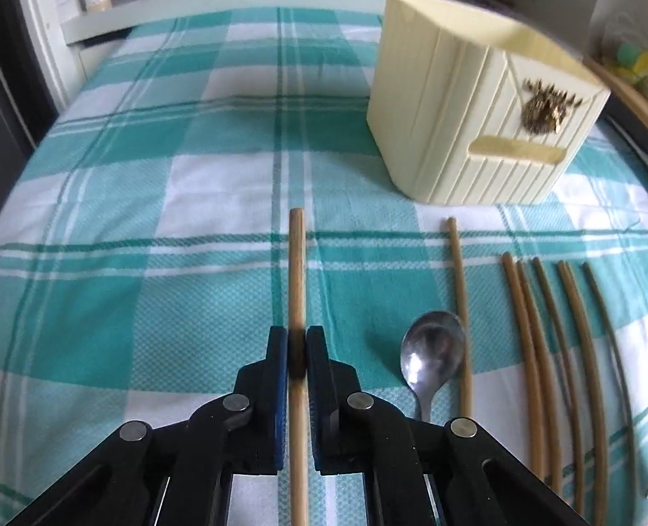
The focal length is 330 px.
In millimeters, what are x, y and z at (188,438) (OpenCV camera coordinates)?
(-27, 37, 59)

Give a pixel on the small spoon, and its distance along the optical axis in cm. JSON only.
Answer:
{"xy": [434, 348], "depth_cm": 15.8}

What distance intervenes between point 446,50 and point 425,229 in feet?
0.39

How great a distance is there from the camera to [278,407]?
76mm

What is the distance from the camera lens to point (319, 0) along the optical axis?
45.4cm

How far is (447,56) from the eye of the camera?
0.480 ft

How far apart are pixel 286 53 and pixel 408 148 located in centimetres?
26.0

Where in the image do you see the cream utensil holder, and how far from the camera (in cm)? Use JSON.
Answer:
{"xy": [485, 110], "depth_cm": 16.4}

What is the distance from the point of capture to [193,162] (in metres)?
0.24

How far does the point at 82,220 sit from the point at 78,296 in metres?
0.07

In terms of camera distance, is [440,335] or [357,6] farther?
[357,6]

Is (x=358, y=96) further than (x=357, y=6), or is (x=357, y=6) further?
(x=357, y=6)

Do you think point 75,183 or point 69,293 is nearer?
point 69,293

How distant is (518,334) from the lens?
0.607 feet

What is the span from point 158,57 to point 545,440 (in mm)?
563

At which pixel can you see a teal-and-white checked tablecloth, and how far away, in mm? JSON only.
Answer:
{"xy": [167, 197], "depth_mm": 215}

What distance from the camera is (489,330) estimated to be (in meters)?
0.18

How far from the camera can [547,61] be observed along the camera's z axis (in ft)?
0.67

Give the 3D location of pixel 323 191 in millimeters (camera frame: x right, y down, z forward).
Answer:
(0, -50, 232)

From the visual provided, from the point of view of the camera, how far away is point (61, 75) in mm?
414
